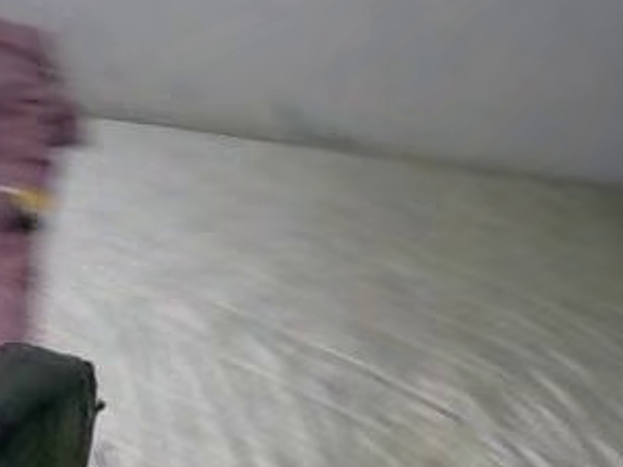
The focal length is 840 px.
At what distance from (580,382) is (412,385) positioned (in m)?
0.216

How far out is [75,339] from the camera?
2.636 feet

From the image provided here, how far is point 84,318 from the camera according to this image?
83.8cm

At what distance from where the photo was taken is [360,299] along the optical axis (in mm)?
1014

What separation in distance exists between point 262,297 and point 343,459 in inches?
11.20

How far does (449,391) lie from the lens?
0.865 m

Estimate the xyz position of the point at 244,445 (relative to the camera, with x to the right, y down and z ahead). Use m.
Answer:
(-0.058, 0.182, 0.711)

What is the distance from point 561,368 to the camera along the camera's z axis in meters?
0.971

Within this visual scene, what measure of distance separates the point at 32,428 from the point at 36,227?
0.941 m

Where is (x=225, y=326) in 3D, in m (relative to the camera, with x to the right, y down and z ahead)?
(-0.091, 0.100, 0.885)

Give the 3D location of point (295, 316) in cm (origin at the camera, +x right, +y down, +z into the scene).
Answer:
(-1.8, 9.4, 93.9)

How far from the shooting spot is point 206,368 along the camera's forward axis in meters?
0.807

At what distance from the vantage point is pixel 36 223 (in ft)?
3.201

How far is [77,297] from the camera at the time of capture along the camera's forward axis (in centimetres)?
87.4

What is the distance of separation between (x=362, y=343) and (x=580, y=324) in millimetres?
346

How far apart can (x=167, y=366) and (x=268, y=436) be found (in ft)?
0.425

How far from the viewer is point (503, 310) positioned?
1084mm
